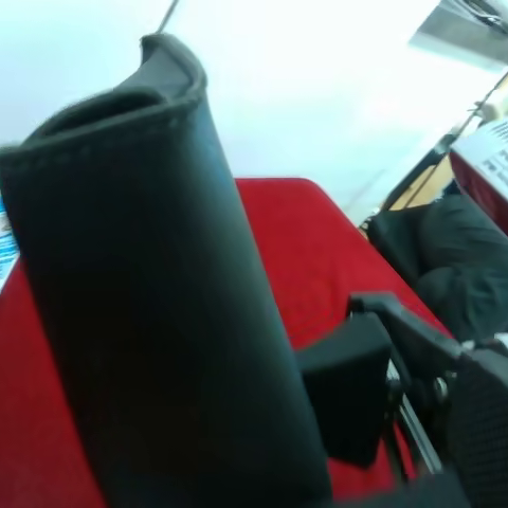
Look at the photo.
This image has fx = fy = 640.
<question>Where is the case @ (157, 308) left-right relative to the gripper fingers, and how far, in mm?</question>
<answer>Left: 11 millimetres.</answer>
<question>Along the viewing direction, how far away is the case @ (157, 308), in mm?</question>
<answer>109 millimetres.</answer>
